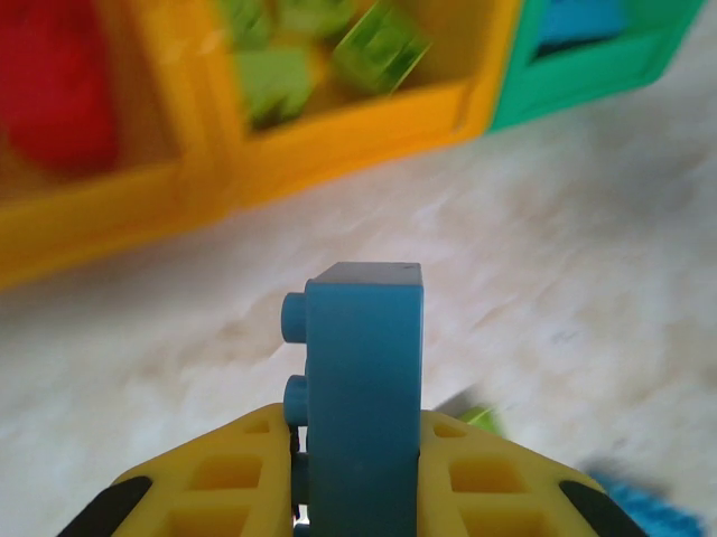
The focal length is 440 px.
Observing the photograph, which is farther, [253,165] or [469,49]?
[469,49]

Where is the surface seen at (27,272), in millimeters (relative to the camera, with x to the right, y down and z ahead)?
(-108, 0, 146)

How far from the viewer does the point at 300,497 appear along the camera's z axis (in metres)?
0.059

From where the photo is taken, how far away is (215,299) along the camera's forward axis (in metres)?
0.194

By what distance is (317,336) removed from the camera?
69 mm

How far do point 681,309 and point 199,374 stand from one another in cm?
28.3

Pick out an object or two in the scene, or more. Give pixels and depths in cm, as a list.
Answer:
- blue lego (364, 358): 6.9 cm
- worktop (583, 281): 25.1 cm

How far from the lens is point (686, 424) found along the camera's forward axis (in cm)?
26.4

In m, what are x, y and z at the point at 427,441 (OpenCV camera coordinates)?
(0.013, 0.029, 0.076)

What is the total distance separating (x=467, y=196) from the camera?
0.234 m

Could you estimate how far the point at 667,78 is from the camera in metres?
0.283

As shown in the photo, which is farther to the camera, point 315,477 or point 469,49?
point 469,49

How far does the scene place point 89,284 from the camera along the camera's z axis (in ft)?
0.590

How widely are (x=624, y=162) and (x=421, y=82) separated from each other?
0.144 m

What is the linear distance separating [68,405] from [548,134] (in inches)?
10.78

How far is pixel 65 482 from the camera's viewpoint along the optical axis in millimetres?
172

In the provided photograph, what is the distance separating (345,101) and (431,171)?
56mm

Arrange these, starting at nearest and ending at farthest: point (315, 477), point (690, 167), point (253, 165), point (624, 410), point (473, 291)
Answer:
point (315, 477)
point (253, 165)
point (473, 291)
point (624, 410)
point (690, 167)
